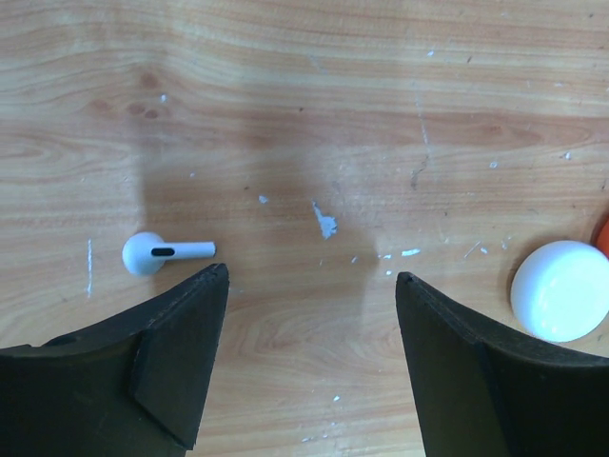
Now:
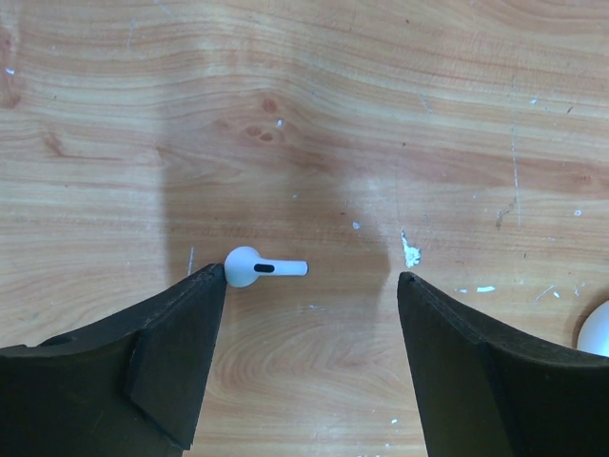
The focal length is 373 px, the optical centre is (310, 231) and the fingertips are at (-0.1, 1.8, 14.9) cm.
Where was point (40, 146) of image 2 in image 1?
out of view
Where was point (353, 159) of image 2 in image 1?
[248, 130]
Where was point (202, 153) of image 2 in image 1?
[83, 138]
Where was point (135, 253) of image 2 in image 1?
[25, 252]
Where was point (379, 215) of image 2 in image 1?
[285, 186]
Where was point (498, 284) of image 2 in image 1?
[422, 245]
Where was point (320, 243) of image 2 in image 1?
[227, 221]
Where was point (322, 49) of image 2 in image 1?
[197, 14]
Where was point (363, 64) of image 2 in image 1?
[245, 27]
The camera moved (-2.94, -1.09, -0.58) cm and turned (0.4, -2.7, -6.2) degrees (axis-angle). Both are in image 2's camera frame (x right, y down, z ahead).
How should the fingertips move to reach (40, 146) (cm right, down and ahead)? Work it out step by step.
Match in image 1: out of view, so can't triangulate
Estimated depth ≈ 13.2 cm
Right of the camera ≈ -9.7 cm
Down from the camera ≈ -3.1 cm
From the fingertips = (right, down, depth) - fingertips = (-9.7, -3.1, 13.2) - (-0.1, 1.8, 14.9) = (-9.6, -4.9, -1.7) cm
Is that point where the fingertips would close? no
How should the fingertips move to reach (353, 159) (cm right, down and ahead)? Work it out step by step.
Match in image 1: (248, 130)
Lens distortion: small
Corrected for the turn = (248, 130) rotated by (-0.4, 2.7, 6.2) degrees = (277, 128)
Disparity in x = 277 - 353 = -76 px
Pixels from centre = 277 - 310 = -33 px
Depth = (focal length · move right - pixels from centre · move ahead) / disparity = (373 · (-2.94) - (-33) · (-0.58)) / (-76) = (-1096.62 - 19.14) / (-76) = -1115.76 / (-76) = 14.7 cm
Right of the camera = (x - centre x) · depth / focal length = (353 - 310) · 14.7 / 373 = 1.7 cm
Down from the camera = (y - centre y) · depth / focal length = (159 - 231) · 14.7 / 373 = -2.8 cm
From the fingertips = (right, down, depth) - fingertips = (1.7, -2.8, 14.7) - (-0.1, 1.8, 14.9) = (1.8, -4.6, -0.2) cm
Is that point where the fingertips would close? no
